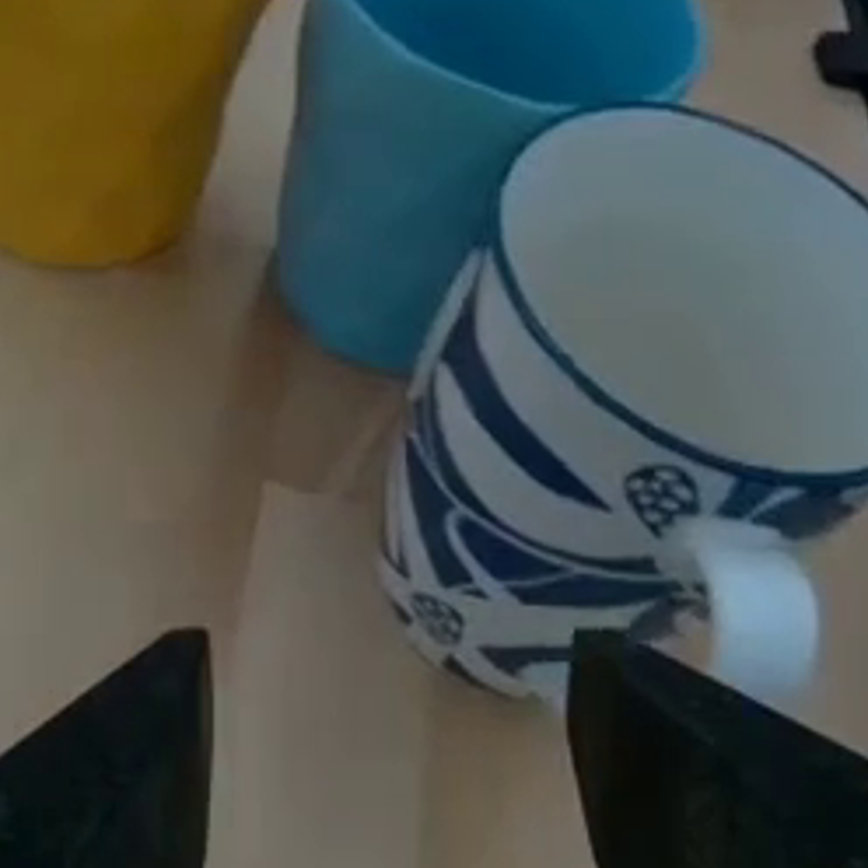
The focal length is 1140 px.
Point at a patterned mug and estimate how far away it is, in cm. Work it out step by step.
Location: (687, 386)
Edges: (539, 693), (793, 155)
Size in pixels = √((793 - 539)² + (693 - 155)²) = 595 px
True size ≈ 11.7 cm
Distance = focal length · true size / size in pixels = 1140 · 11.7 / 595 = 22.4 cm
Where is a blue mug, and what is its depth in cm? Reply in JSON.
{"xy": [498, 12], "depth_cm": 28.7}
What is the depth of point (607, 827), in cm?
9.5
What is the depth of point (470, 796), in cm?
24.7
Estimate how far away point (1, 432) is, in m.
0.272
